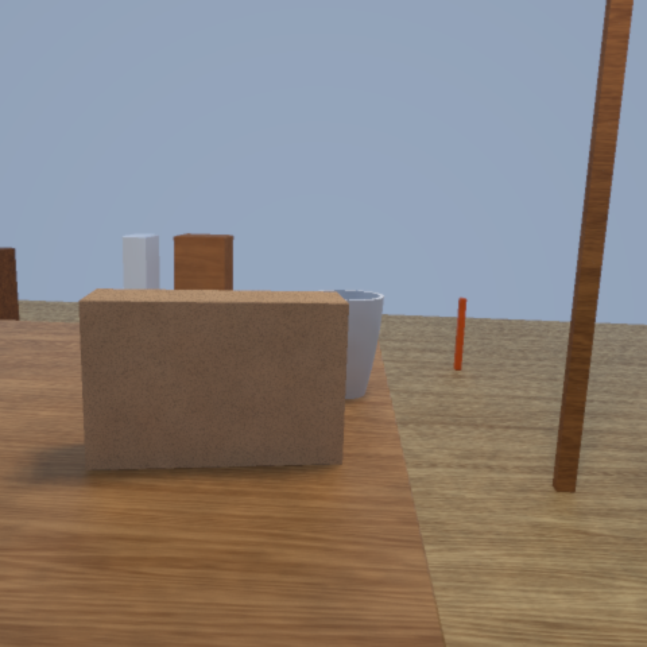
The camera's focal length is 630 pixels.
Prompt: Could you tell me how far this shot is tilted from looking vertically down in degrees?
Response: 79°

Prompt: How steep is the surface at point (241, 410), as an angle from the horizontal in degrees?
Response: 90°

